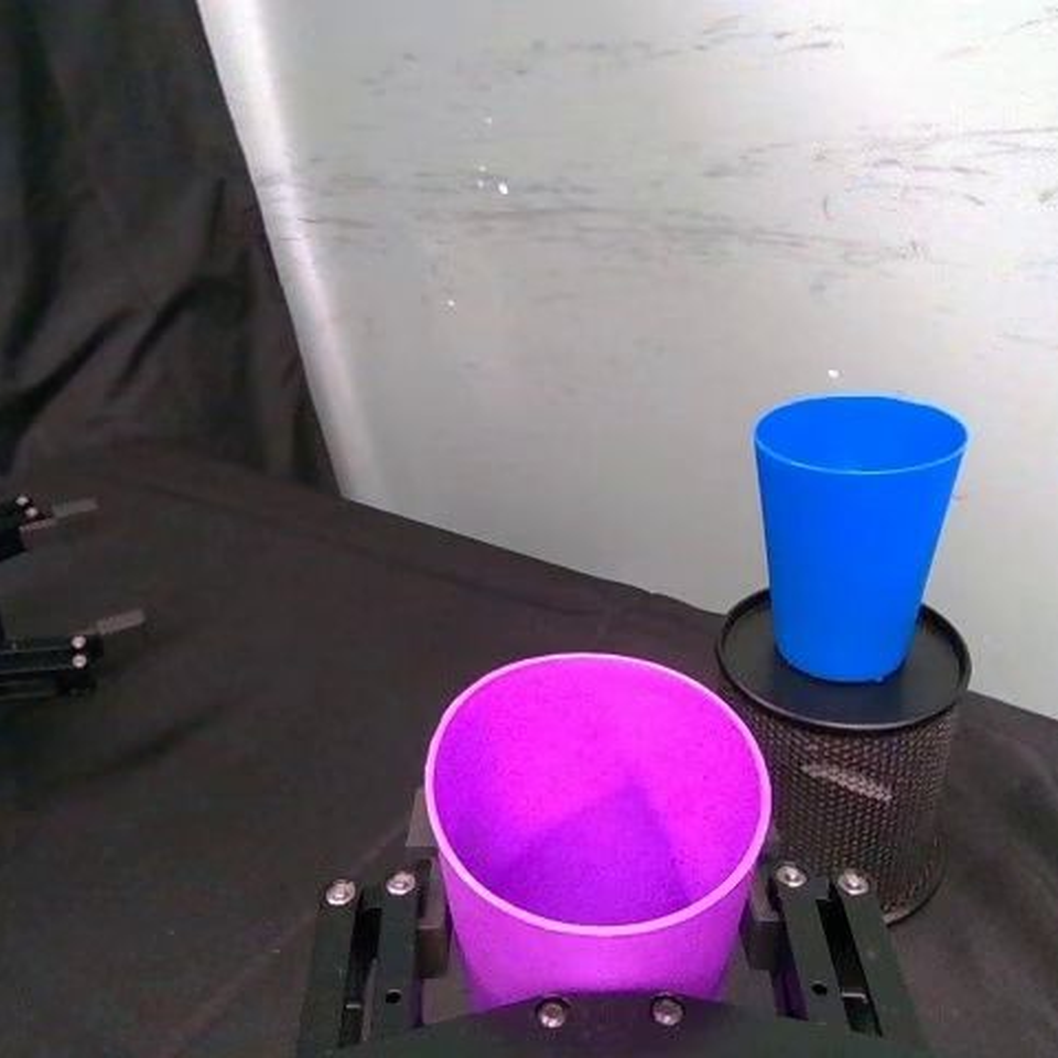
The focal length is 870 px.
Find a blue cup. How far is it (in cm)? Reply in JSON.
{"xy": [843, 574], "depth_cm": 26.7}
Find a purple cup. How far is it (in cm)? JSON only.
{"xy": [598, 792], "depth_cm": 16.5}
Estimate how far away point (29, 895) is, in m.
0.362
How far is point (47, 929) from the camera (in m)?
0.347
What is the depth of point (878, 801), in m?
0.283
